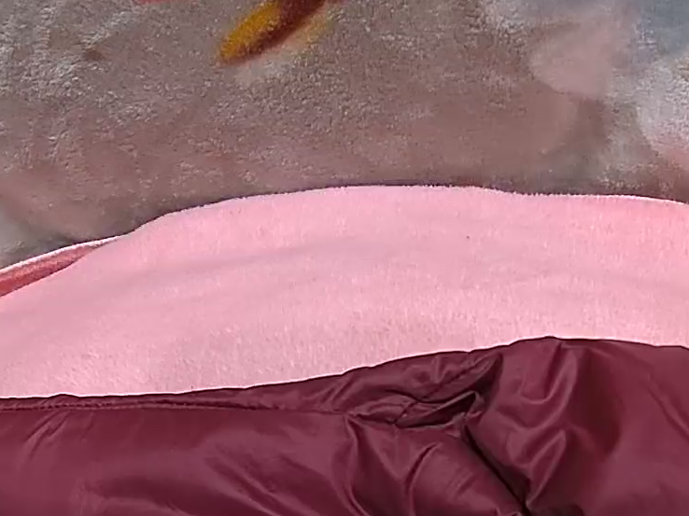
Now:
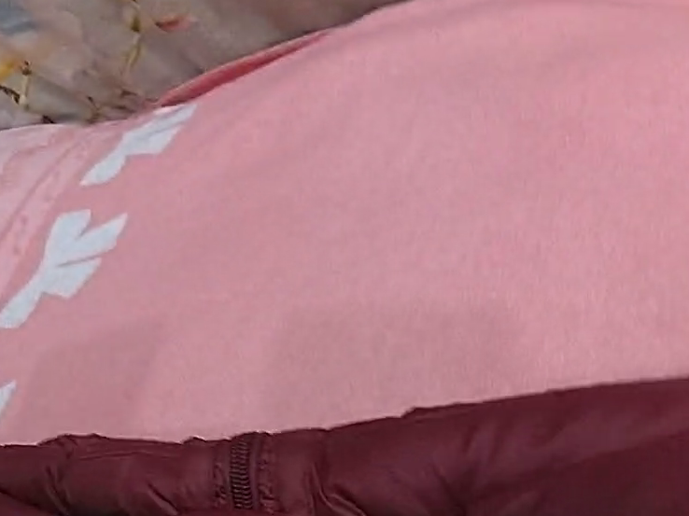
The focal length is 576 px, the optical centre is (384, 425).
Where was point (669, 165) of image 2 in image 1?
out of view
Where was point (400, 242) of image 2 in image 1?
out of view
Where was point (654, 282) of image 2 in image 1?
out of view
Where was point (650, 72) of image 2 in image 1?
out of view
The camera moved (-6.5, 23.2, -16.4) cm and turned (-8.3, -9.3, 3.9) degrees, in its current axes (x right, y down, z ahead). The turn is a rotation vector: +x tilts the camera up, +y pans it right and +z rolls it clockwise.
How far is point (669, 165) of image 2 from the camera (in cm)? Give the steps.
Same point in image 1: out of view, so can't triangulate
Depth ≈ 20.9 cm
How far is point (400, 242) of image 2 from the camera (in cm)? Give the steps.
Same point in image 1: out of view, so can't triangulate
Depth ≈ 24.0 cm
